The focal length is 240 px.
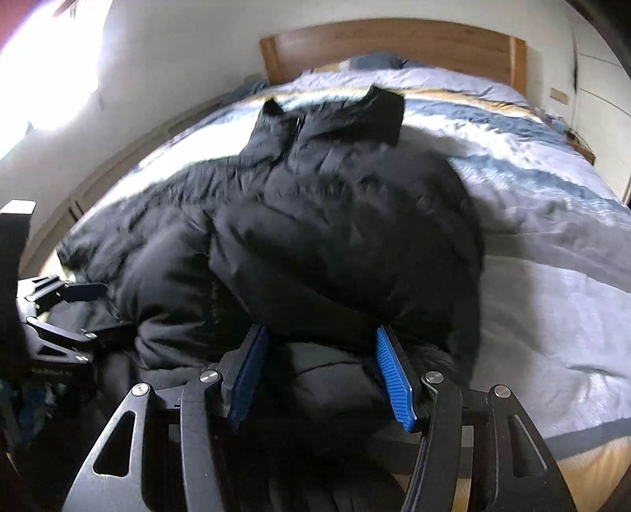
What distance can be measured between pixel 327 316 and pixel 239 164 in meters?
0.32

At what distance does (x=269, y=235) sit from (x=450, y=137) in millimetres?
471

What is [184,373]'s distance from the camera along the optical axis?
111 millimetres

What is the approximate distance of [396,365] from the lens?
0.08m

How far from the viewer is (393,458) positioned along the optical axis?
0.344 ft

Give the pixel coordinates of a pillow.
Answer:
(375,61)

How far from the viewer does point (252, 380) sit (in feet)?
0.28

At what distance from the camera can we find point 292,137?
0.35 metres

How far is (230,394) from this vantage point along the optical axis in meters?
0.07

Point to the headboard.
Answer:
(394,43)

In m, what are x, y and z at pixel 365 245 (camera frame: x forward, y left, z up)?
(0.110, -0.021, 0.010)

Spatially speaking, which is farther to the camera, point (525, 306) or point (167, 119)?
point (167, 119)

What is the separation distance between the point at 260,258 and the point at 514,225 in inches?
10.27

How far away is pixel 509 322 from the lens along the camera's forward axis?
5.54 inches

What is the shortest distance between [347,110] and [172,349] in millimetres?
382

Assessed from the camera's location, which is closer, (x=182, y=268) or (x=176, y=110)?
(x=182, y=268)

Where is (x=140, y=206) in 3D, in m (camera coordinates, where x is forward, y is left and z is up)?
(0.332, 0.319, 0.109)

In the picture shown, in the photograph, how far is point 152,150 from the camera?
3.676 ft

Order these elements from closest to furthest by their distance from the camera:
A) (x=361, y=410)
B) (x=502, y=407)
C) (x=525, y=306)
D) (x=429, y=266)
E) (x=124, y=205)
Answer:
(x=502, y=407) → (x=361, y=410) → (x=429, y=266) → (x=525, y=306) → (x=124, y=205)
